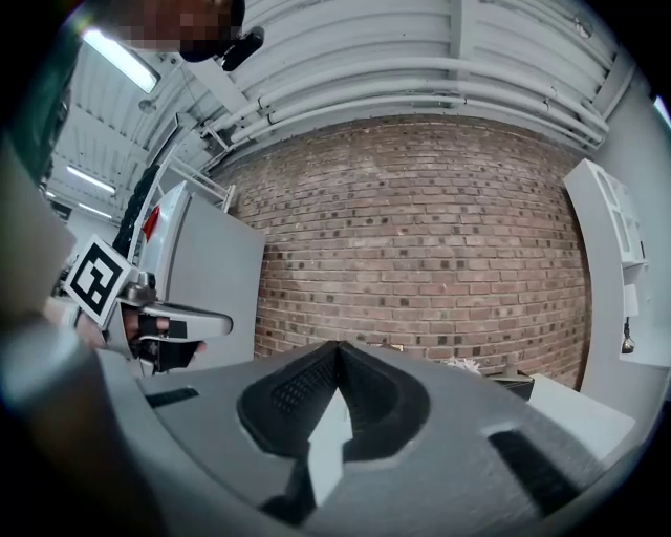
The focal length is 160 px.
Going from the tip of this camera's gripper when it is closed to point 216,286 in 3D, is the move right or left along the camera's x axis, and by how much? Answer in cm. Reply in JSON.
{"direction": "left", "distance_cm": 53.0}

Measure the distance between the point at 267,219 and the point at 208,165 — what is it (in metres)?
1.41

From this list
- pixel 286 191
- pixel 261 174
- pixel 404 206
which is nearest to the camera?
pixel 404 206

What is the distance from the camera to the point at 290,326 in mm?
820

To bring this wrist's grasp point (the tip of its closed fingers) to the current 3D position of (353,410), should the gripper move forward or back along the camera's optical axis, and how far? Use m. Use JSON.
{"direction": "back", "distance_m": 0.027}

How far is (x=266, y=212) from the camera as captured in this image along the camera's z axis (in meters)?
1.06

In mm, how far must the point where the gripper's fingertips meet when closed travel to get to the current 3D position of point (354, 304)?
664

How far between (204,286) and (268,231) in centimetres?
57.2

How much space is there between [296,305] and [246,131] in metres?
1.55

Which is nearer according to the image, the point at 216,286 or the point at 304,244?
the point at 216,286

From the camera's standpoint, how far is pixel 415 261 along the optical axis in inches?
27.77

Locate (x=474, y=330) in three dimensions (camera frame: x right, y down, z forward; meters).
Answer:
(0.621, 0.309, 0.557)

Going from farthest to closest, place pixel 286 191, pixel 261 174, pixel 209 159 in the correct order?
1. pixel 209 159
2. pixel 261 174
3. pixel 286 191

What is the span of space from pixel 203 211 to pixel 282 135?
1.28 metres

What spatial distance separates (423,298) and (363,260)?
0.34 m

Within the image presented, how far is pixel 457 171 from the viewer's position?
718 mm

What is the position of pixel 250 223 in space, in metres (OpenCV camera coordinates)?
(-0.666, -0.297, 1.090)

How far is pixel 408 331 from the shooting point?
650 mm

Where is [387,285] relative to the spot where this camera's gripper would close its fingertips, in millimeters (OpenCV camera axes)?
(239, 53, 616)

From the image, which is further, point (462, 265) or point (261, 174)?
point (261, 174)

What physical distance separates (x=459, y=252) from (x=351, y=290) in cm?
55.9

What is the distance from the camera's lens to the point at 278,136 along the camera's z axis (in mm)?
1284

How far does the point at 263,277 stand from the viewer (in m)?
0.94

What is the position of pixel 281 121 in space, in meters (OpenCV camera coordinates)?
(-0.467, -1.171, 1.003)

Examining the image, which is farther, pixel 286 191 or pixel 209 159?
pixel 209 159

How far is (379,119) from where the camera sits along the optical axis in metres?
0.97

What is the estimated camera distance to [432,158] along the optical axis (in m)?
0.78
